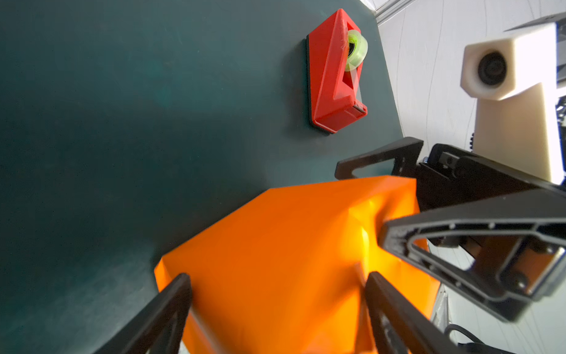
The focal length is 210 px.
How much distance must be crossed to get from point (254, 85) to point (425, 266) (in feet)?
0.736

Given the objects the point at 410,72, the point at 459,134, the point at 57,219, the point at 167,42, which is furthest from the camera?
the point at 410,72

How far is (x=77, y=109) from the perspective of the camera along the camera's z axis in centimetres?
13.2

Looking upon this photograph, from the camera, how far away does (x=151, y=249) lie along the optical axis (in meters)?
0.150

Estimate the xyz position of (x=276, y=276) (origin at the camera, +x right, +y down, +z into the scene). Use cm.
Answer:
(-0.3, 3.8, 8.6)

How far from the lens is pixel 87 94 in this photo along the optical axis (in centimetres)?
13.7

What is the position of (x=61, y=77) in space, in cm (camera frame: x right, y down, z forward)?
(-14.7, -6.2, 12.9)

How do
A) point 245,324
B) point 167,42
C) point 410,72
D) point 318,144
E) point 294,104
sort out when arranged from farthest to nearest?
1. point 410,72
2. point 318,144
3. point 294,104
4. point 167,42
5. point 245,324

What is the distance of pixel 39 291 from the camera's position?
0.112 meters

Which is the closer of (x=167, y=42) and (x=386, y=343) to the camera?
(x=386, y=343)

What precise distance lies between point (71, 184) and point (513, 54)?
0.857 ft

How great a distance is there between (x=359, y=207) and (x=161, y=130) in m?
0.159

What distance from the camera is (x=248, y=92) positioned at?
23.5 cm

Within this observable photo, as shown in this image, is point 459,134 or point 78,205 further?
point 459,134

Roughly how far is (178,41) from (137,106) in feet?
0.249

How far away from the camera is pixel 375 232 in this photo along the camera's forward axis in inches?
4.62

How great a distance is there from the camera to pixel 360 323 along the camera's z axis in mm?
88

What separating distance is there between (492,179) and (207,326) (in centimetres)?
18.5

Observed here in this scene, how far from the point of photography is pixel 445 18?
52.9 cm

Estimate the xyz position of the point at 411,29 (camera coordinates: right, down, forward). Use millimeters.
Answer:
(359, -387, 578)

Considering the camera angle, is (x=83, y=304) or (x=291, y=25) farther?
(x=291, y=25)

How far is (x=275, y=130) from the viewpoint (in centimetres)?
25.5
